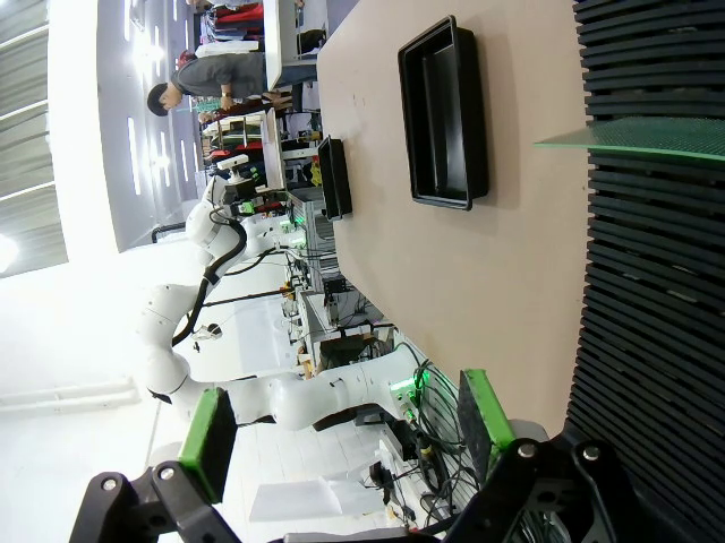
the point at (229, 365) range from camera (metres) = 2.8
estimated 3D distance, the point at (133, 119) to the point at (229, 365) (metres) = 3.7
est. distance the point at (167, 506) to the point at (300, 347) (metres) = 2.7
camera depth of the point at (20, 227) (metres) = 3.3
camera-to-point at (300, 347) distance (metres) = 2.7
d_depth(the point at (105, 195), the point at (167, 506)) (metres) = 3.4
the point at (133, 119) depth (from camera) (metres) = 4.4
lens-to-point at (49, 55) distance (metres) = 2.8
